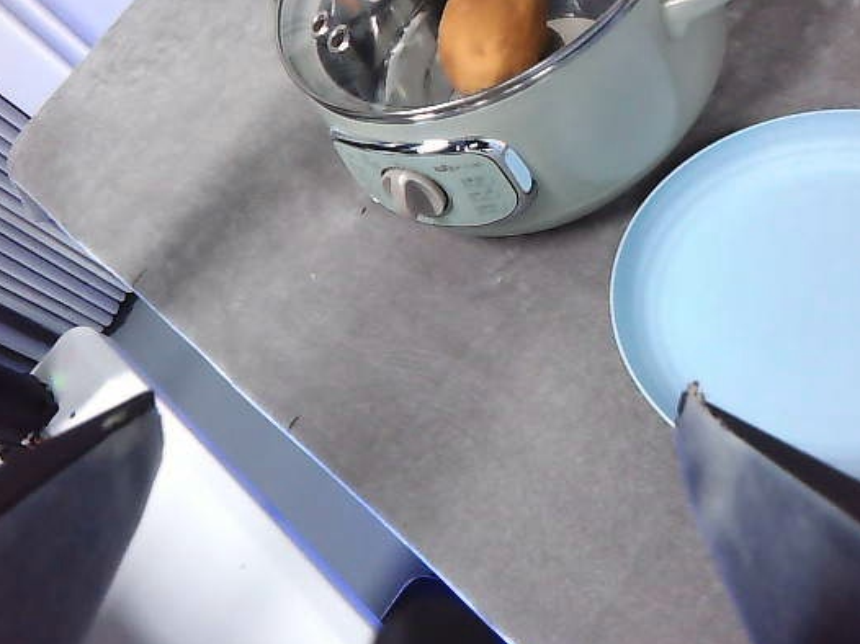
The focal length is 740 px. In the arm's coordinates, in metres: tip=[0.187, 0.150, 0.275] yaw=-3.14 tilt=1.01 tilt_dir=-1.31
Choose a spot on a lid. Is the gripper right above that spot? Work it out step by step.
Lid: at (378, 26)
Where the gripper would land: (637, 627)
Offset right in the picture ≈ -0.101 m
Offset up in the picture ≈ 0.355 m
Picture right, in the arm's axes = (cos(yaw), sin(yaw)) = (cos(-3.14), sin(-3.14)) = (-1.000, -0.002)
Picture up, in the arm's axes = (-sin(yaw), cos(yaw)) = (0.002, -1.000)
Move = offset right × picture right + offset up × picture up = -0.101 × (-1.000, -0.002) + 0.355 × (0.002, -1.000) = (0.102, -0.355) m
New position = tip + move = (0.187, 0.150) + (0.102, -0.355) = (0.289, -0.205) m
Length of the move = √(0.102² + (-0.355)²) = 0.369 m
Lined up (within 0.02 m)? 0.369 ≥ 0.02, so no
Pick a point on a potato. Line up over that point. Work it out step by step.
Potato: at (494, 17)
Where the gripper would land: (637, 627)
Offset right in the picture ≈ -0.017 m
Offset up in the picture ≈ 0.298 m
Picture right, in the arm's axes = (cos(yaw), sin(yaw)) = (cos(-3.14), sin(-3.14)) = (-1.000, -0.002)
Picture up, in the arm's axes = (-sin(yaw), cos(yaw)) = (0.002, -1.000)
Move = offset right × picture right + offset up × picture up = -0.017 × (-1.000, -0.002) + 0.298 × (0.002, -1.000) = (0.018, -0.298) m
New position = tip + move = (0.187, 0.150) + (0.018, -0.298) = (0.205, -0.148) m
Length of the move = √(0.018² + (-0.298)²) = 0.299 m
Lined up before the move (within 0.02 m)? 0.299 ≥ 0.02, so no
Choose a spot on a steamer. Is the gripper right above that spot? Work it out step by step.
Steamer: at (540, 125)
Where the gripper would land: (637, 627)
Offset right in the picture ≈ 0.002 m
Offset up in the picture ≈ 0.207 m
Picture right, in the arm's axes = (cos(yaw), sin(yaw)) = (cos(-3.14), sin(-3.14)) = (-1.000, -0.002)
Picture up, in the arm's axes = (-sin(yaw), cos(yaw)) = (0.002, -1.000)
Move = offset right × picture right + offset up × picture up = 0.002 × (-1.000, -0.002) + 0.207 × (0.002, -1.000) = (-0.002, -0.207) m
New position = tip + move = (0.187, 0.150) + (-0.002, -0.207) = (0.185, -0.057) m
Length of the move = √((-0.002)² + (-0.207)²) = 0.207 m
Lined up (within 0.02 m)? 0.207 ≥ 0.02, so no
